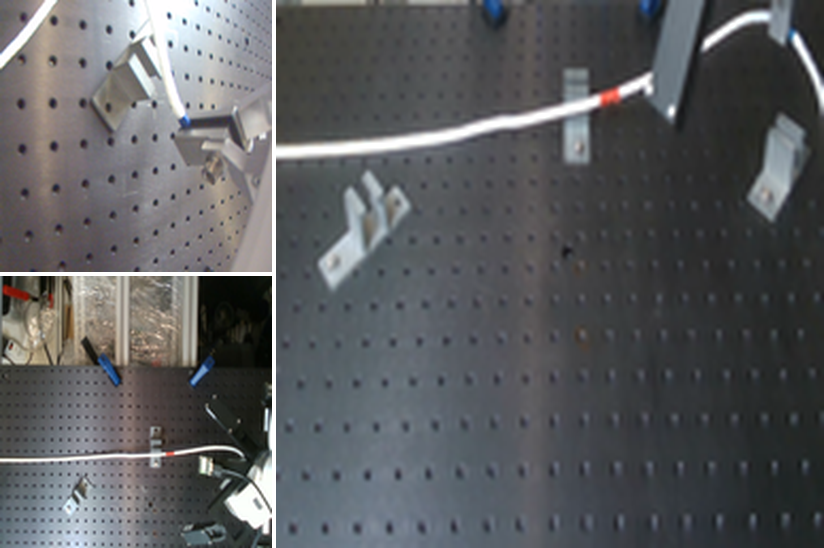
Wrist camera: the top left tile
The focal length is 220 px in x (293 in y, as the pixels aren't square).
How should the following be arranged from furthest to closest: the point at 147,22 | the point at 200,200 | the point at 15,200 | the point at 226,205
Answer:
the point at 226,205
the point at 200,200
the point at 147,22
the point at 15,200

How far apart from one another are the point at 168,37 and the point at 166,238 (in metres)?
0.161

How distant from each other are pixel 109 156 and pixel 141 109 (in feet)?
0.149

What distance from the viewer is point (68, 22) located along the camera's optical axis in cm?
16.2

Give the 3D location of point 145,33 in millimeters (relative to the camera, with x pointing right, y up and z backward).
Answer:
(7, 73, -198)

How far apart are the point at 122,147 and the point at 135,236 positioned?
6.6 cm

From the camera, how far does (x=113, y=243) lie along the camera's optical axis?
0.191 metres

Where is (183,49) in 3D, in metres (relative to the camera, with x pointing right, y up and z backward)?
(0.053, 0.077, -0.249)

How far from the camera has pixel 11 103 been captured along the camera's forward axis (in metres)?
0.139

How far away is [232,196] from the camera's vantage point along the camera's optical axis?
1.021 ft

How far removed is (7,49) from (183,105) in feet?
0.582

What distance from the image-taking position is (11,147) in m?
0.140

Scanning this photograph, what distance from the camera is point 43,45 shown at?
5.95 inches

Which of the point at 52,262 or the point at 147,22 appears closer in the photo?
the point at 52,262

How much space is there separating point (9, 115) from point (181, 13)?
0.194 meters

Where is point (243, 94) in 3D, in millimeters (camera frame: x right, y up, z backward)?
(165, 51, -322)

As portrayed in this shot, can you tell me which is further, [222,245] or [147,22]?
[222,245]

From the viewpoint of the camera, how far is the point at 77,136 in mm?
170

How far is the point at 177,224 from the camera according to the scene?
0.240 m

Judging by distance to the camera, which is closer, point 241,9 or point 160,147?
point 160,147

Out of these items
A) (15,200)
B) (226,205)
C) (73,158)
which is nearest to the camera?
(15,200)

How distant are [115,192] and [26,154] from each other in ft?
0.263

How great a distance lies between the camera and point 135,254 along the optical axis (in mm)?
206
